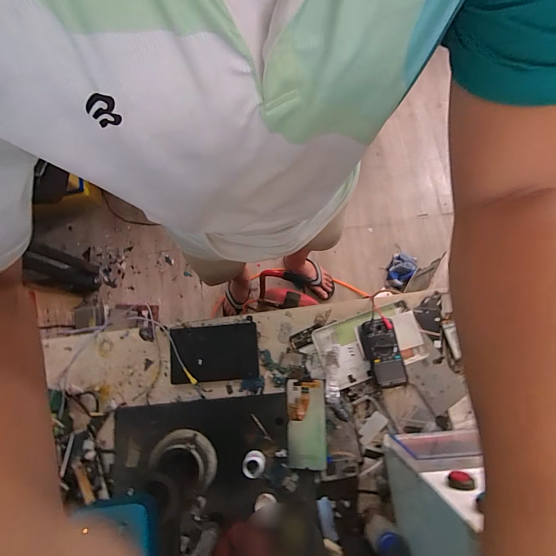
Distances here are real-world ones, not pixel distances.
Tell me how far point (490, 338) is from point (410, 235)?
4.406 ft

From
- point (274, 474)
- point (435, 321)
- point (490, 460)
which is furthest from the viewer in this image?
point (435, 321)

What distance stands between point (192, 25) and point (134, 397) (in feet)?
2.16

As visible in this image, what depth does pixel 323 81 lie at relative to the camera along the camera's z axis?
226 mm

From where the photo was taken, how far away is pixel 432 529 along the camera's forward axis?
1.362ft

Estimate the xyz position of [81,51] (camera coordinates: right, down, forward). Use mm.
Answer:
(-101, -117, 166)

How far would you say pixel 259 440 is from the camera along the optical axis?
2.005 feet

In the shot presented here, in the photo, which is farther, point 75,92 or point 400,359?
point 400,359

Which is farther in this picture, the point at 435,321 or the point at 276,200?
the point at 435,321

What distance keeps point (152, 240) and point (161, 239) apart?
0.04 meters

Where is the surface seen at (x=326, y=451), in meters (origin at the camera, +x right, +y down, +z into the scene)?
(0.087, 0.315, 0.586)

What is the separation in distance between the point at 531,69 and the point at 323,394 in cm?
54.2

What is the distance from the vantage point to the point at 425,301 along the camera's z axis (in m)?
0.67

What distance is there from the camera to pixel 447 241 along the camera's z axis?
4.801 feet

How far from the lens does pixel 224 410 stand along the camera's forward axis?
0.64m

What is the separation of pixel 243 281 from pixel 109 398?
31.17 inches

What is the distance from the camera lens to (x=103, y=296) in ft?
4.71

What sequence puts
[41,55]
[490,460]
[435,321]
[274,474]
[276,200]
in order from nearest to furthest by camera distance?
[41,55]
[490,460]
[276,200]
[274,474]
[435,321]

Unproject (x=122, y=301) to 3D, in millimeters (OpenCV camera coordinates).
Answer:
(-697, 107, 1444)

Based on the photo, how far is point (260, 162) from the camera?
30.4cm

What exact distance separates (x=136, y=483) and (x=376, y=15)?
0.72 meters

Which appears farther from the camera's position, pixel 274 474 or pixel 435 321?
pixel 435 321

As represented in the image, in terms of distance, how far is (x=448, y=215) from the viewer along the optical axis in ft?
4.91
